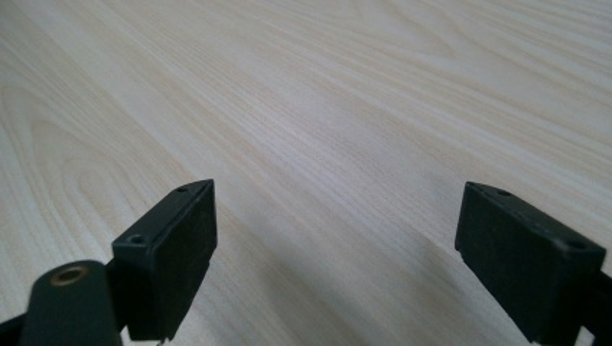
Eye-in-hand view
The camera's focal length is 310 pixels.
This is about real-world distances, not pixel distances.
The straight-line distance between the point at (484, 78) and the point at (224, 157) is 0.129 m.
The range from the camera to the point at (224, 157) is 0.144 m.
From where the picture was taken, the point at (484, 78) is about 0.150 m away.
